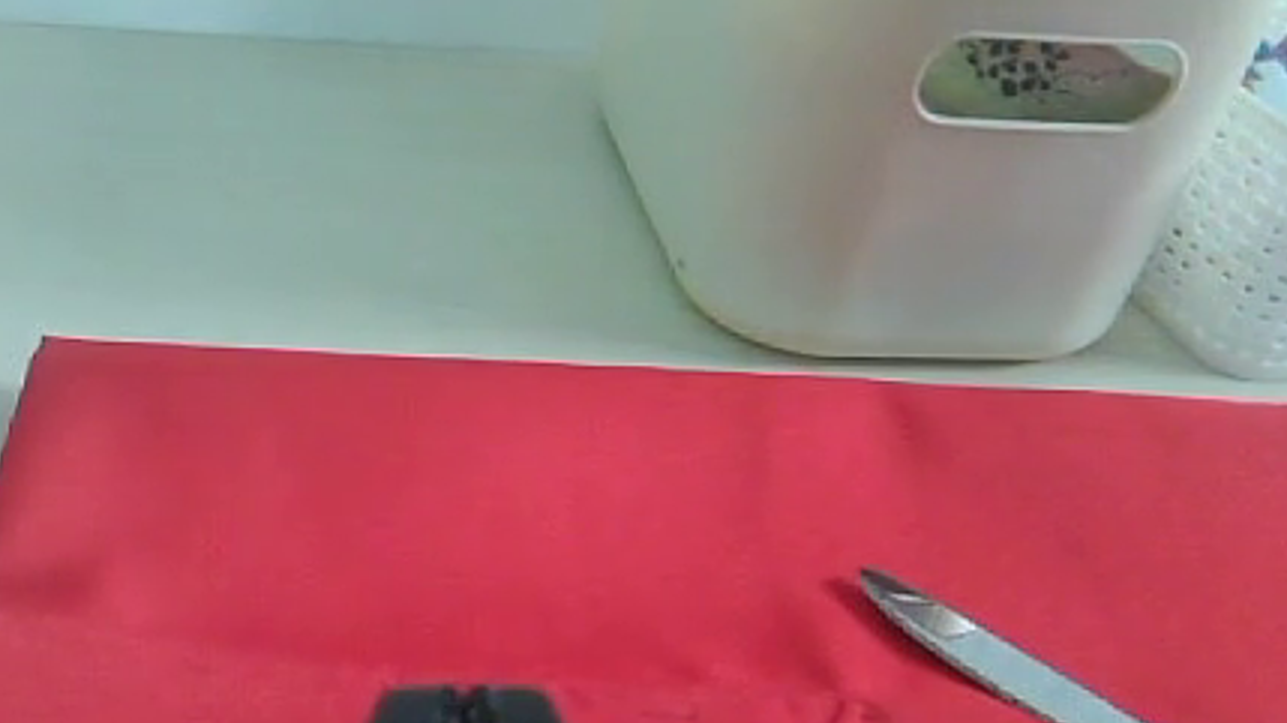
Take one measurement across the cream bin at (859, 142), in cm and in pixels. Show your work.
Actual span ≈ 23.1 cm
Edge pixels: (602, 20), (1229, 101)
Apparent span = √((1229 - 602)² + (101 - 20)²) = 632 px
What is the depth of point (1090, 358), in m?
0.514
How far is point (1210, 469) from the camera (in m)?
0.439
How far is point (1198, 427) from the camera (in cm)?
45.4
